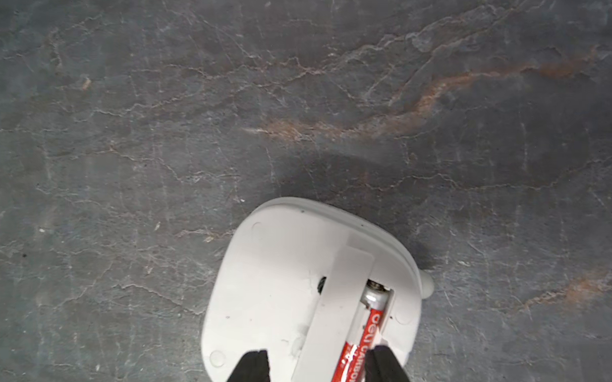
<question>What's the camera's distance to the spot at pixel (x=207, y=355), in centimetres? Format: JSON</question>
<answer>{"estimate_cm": 15.8}</answer>
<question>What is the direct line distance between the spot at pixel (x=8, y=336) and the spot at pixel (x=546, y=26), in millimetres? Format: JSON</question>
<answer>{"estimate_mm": 353}</answer>
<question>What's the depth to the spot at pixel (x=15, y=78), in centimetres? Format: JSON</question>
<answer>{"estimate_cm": 21.8}</answer>
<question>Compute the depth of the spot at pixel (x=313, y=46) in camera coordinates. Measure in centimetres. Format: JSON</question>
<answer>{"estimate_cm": 18.1}</answer>
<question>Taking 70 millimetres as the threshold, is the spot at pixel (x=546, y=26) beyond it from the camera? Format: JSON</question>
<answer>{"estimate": true}</answer>
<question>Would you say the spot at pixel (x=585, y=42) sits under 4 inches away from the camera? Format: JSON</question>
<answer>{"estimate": false}</answer>
